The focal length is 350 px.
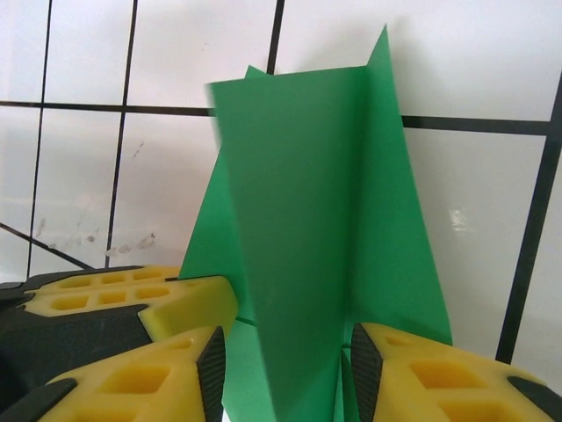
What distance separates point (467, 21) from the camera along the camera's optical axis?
106 mm

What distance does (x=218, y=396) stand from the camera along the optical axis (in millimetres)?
86

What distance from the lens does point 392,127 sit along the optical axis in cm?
10.5

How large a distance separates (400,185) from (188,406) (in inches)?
3.14

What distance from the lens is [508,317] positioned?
3.97 inches

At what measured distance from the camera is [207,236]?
12.8cm

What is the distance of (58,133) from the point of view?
0.239m

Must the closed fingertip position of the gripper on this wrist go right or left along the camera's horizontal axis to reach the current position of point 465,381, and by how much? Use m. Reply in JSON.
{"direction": "right", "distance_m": 0.033}

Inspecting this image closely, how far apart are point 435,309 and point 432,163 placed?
0.046 metres

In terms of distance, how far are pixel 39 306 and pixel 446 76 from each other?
145 millimetres

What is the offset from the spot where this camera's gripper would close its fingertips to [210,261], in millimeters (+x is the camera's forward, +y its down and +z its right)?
(36, -17, -28)

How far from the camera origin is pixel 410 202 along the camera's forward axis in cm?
10.2

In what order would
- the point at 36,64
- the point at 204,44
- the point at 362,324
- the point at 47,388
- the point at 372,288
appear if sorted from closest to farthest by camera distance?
the point at 47,388
the point at 362,324
the point at 372,288
the point at 204,44
the point at 36,64

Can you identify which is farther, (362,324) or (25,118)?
(25,118)

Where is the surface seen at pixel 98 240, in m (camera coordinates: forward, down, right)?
(0.213, 0.016, -0.112)

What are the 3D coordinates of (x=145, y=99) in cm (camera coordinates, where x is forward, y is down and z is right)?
(18.9, -6.3, -7.4)

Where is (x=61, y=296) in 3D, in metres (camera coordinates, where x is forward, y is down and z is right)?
(0.112, 0.027, -0.071)

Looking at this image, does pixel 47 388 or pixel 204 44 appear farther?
pixel 204 44

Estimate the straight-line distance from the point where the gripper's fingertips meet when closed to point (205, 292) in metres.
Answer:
0.038

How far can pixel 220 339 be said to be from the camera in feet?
0.291

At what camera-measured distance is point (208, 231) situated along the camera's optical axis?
0.128 metres

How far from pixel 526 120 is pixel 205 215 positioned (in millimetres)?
106

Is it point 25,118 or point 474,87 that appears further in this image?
point 25,118

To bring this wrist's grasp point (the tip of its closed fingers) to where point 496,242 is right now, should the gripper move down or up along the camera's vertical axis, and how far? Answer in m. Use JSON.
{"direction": "up", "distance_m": 0.026}

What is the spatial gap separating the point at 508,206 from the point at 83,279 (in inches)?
5.74

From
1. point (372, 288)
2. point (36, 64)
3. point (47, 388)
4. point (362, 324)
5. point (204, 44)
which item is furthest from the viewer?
point (36, 64)

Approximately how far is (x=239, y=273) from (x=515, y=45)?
0.373 ft
